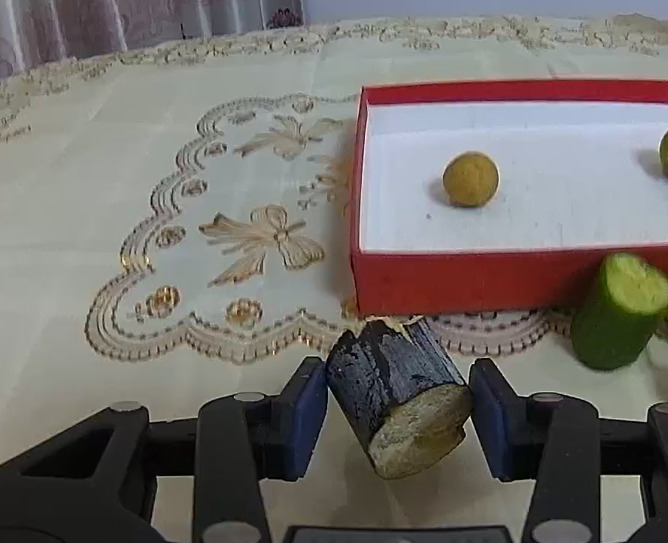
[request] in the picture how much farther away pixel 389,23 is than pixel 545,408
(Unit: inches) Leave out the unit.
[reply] 19.3
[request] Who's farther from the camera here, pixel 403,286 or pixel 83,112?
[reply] pixel 83,112
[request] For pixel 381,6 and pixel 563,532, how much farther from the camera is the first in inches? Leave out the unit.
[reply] 45.6
